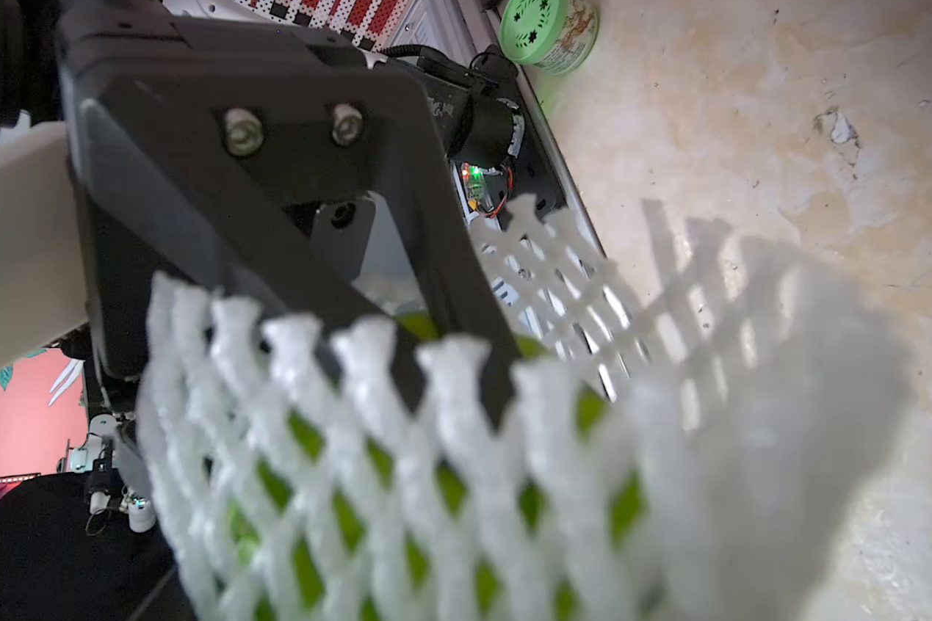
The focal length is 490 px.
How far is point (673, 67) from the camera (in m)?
0.352
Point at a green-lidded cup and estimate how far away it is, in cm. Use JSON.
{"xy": [552, 20], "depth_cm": 38.9}
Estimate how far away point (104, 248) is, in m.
0.095
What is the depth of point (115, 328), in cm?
10.4
